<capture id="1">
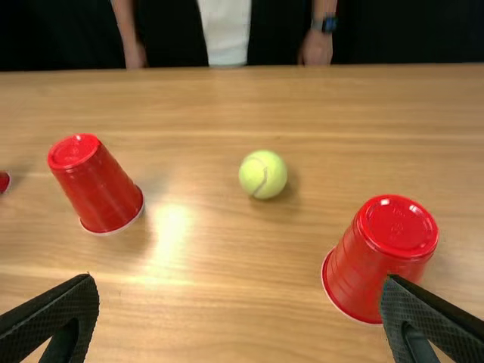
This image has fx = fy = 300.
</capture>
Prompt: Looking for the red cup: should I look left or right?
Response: Right

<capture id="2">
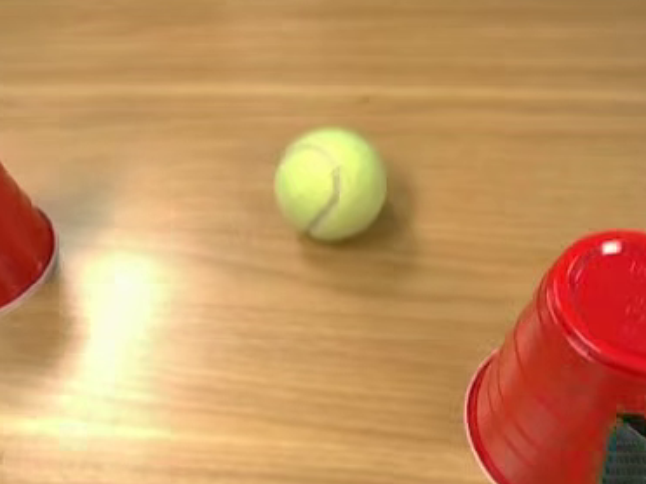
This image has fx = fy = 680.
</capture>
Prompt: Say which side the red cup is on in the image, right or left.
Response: Right

